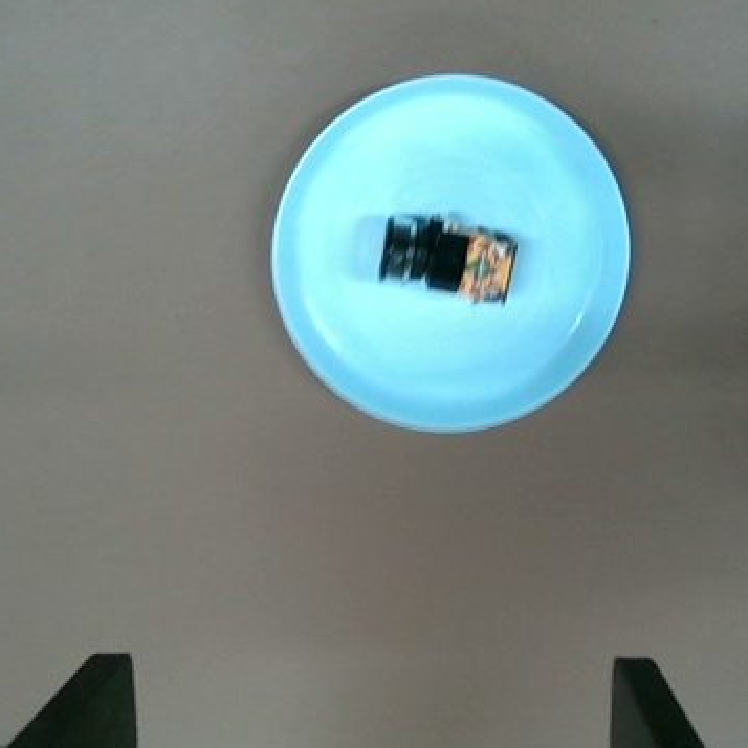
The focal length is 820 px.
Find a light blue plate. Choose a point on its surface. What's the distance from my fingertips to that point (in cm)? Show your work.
Where the fingertips would meet: at (372, 701), depth: about 16.4 cm
Light blue plate: at (485, 154), depth: about 41.6 cm
Ahead = object depth - fingertip depth = 41.6 - 16.4 = 25.2 cm
Right of the fingertips: about 4.2 cm
Down from the fingertips: about -18.5 cm
Distance = sqrt(ahead^2 + right^2 + down^2) = sqrt(25.2^2 + 4.2^2 + (-18.5)^2) = 31.5 cm
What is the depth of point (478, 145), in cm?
41.3
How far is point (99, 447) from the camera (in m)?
0.474
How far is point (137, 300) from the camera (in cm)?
44.5
